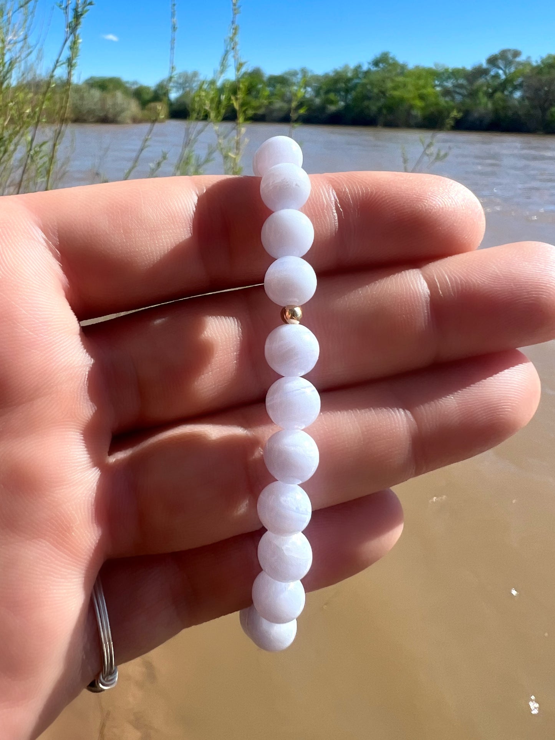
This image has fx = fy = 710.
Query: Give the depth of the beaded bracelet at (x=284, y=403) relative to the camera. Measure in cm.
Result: ~10.4 cm
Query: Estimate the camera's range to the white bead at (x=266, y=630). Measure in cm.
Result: ~10.5 cm
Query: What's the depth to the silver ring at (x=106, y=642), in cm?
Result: ~10.3 cm
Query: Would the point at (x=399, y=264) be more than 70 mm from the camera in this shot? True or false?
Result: true
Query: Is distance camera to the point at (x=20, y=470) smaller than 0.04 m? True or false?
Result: false
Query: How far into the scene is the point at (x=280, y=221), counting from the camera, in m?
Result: ~0.104 m
